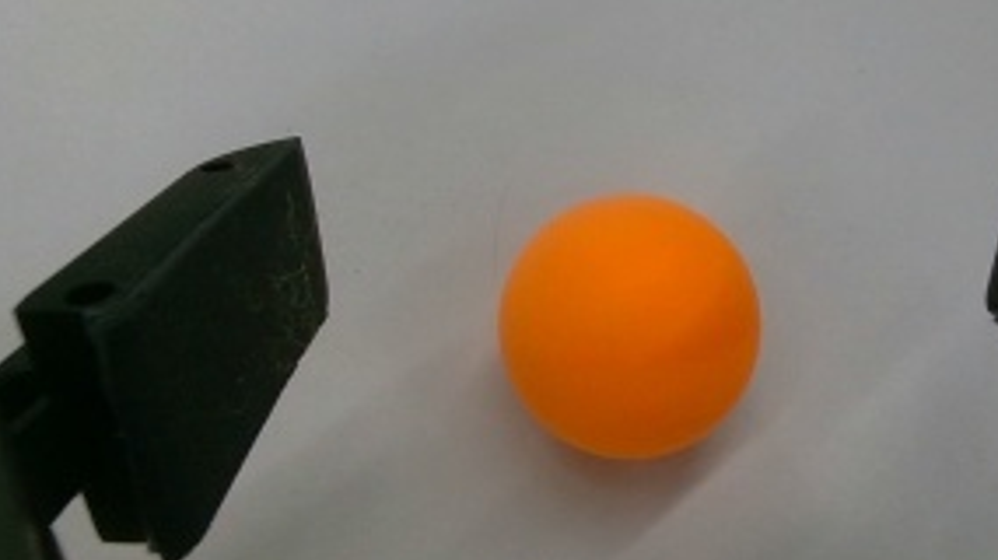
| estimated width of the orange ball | 0.04 m. |
